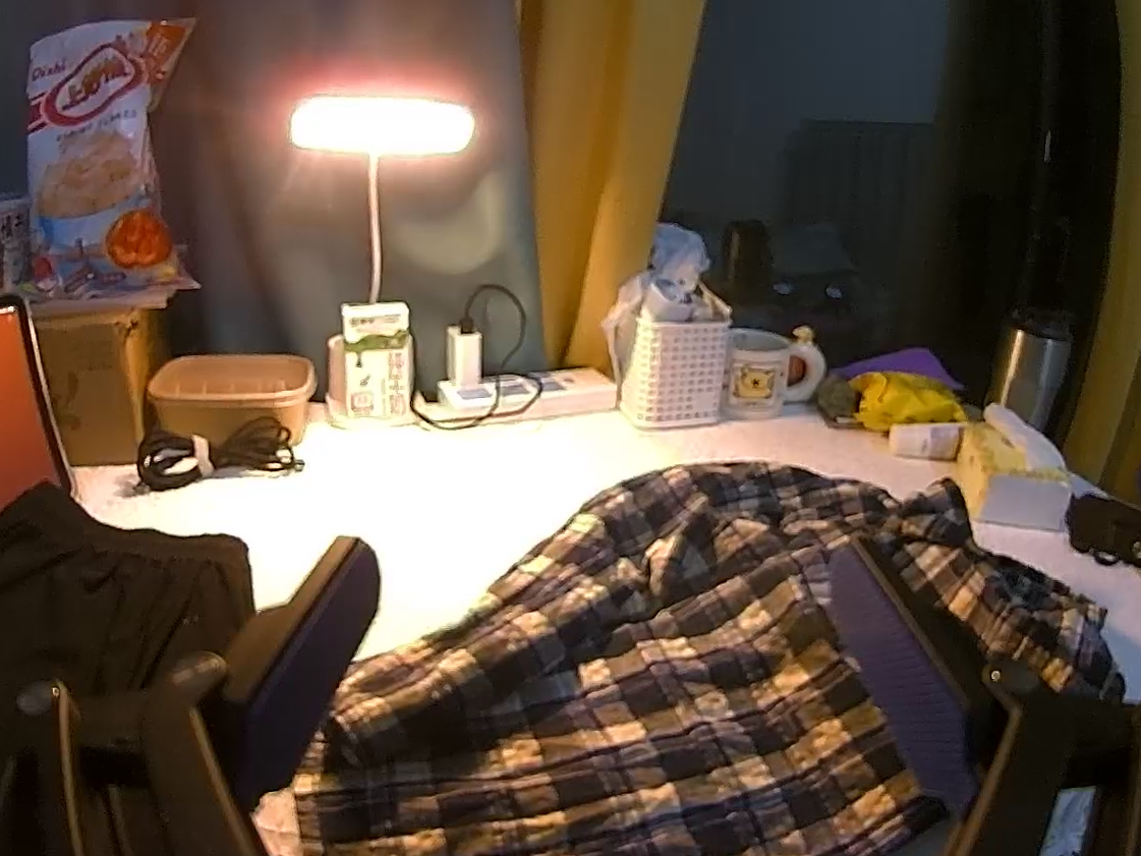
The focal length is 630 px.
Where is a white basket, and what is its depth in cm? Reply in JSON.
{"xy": [675, 380], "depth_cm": 62.4}
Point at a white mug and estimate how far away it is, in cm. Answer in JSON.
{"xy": [759, 385], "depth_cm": 66.1}
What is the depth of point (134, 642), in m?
0.24
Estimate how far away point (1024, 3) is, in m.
0.81
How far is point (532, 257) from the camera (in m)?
0.61
